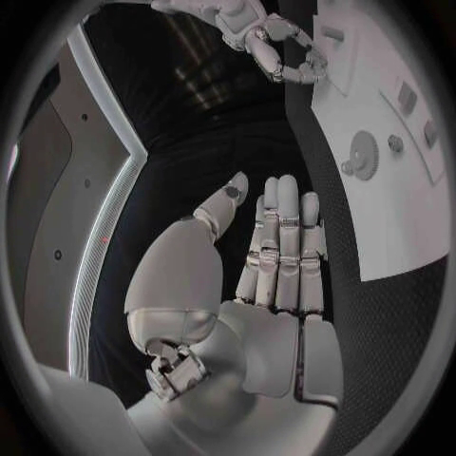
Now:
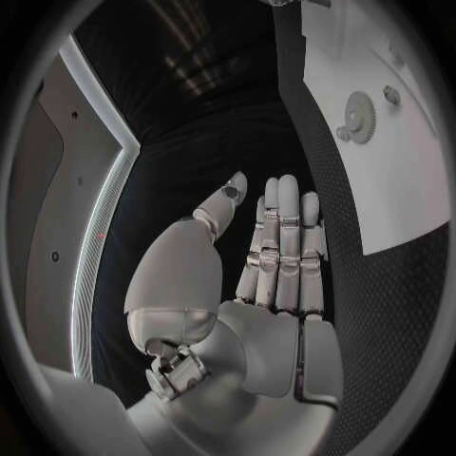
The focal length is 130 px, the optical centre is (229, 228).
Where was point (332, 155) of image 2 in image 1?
[335, 183]
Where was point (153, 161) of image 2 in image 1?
[160, 171]
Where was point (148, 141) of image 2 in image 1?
[156, 150]
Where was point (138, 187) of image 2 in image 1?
[144, 195]
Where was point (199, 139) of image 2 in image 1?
[207, 152]
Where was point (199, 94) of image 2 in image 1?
[208, 108]
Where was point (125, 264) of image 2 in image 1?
[128, 270]
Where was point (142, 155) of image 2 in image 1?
[150, 163]
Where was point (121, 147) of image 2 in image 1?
[128, 154]
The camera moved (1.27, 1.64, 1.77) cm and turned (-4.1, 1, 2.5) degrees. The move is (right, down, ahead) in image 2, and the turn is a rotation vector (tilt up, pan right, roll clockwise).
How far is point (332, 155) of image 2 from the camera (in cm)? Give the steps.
Match in image 1: (335, 183)
Lens distortion: too large to triangulate
Depth by eye ≈ 19.9 cm
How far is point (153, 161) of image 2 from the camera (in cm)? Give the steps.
Match in image 1: (160, 171)
Lens distortion: too large to triangulate
Depth by eye ≈ 119.4 cm
